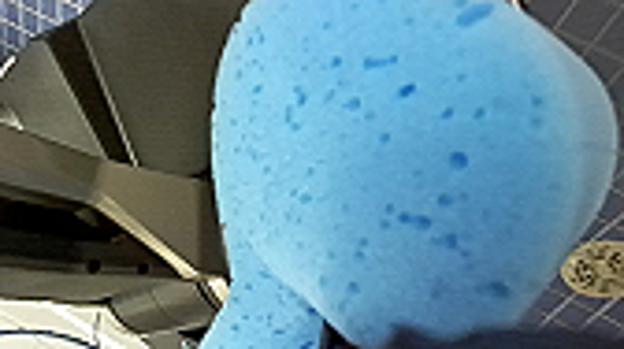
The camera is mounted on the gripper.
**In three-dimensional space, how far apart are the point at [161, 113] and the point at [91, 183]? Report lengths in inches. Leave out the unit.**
7.5

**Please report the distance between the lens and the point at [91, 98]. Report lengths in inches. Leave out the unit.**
15.4

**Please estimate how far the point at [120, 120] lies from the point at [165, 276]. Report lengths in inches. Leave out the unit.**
10.1

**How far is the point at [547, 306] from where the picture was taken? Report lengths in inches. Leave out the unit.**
23.9

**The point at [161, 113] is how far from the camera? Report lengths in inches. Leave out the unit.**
14.9

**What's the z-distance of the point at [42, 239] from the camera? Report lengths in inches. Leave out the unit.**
7.5

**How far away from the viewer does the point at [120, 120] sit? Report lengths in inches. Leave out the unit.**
15.9

